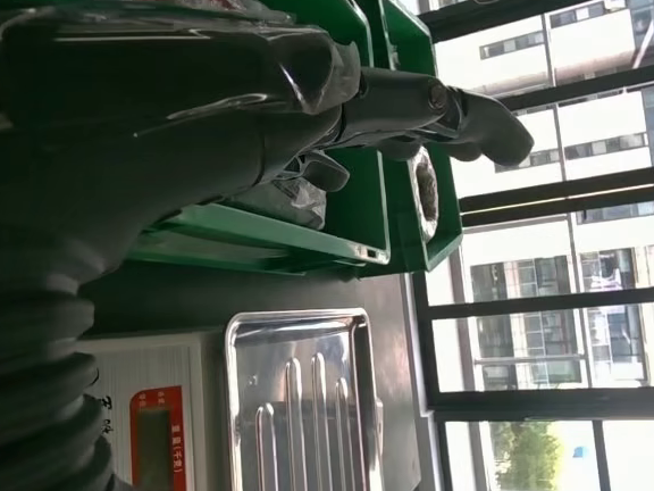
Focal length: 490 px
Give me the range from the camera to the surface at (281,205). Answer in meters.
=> 0.375 meters
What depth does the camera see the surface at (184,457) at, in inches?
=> 10.6 inches
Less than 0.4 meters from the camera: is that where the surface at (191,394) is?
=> yes
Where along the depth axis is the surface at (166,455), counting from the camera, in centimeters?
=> 26.5 centimeters
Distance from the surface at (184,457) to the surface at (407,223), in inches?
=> 14.0 inches
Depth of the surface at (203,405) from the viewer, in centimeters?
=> 28.1 centimeters
